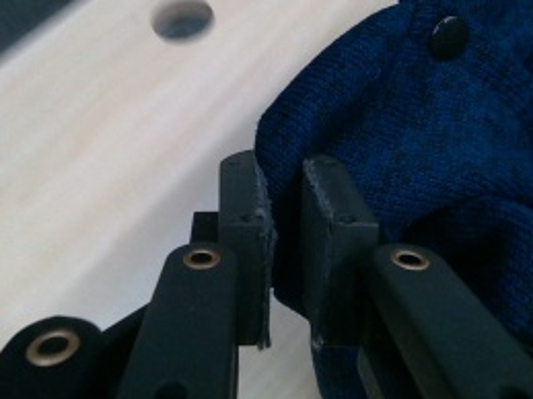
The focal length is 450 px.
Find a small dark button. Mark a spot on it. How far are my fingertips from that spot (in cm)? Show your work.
Where the fingertips would meet: at (276, 190), depth ≈ 11.4 cm
Small dark button: at (449, 35), depth ≈ 11.9 cm
Forward = object depth - fingertip depth = 11.9 - 11.4 = 0.5 cm
Right of the fingertips ≈ 4.7 cm
Down from the fingertips ≈ -4.1 cm
Total distance = √(forward² + right² + down²) = √(0.5² + 4.7² + (-4.1)²) = 6.3 cm
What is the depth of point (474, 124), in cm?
11.4
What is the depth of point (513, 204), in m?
0.099
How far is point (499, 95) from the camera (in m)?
0.125
